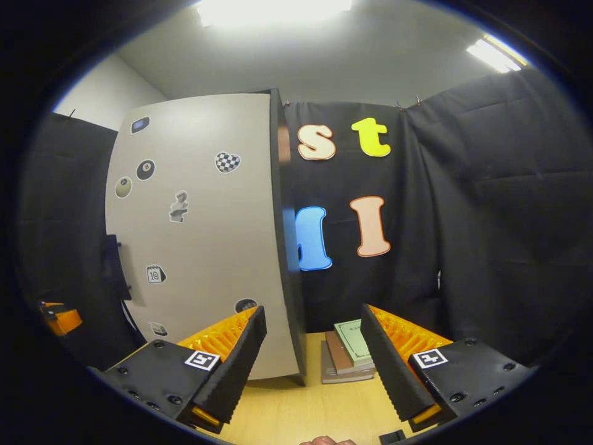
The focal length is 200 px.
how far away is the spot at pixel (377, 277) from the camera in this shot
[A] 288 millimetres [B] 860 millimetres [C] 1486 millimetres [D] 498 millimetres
B
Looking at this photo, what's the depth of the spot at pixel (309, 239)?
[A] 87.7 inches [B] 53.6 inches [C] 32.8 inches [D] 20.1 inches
C
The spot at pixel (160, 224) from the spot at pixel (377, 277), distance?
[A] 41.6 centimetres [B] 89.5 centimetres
B
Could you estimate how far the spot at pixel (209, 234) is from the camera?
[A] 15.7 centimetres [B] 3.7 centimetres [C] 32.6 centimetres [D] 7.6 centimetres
C
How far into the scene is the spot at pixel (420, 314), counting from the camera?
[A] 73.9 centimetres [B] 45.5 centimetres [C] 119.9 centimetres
A
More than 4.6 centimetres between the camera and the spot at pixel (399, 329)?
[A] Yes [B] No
A
